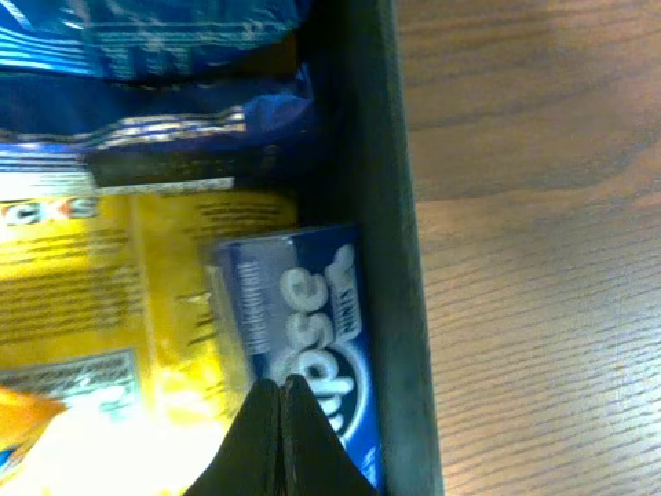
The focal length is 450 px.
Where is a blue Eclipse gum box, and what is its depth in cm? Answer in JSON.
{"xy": [289, 273], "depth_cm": 9.9}
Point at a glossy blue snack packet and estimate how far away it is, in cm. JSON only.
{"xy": [97, 39], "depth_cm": 10.4}
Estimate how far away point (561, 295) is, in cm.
18.8
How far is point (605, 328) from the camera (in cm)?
19.3
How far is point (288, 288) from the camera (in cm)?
9.9
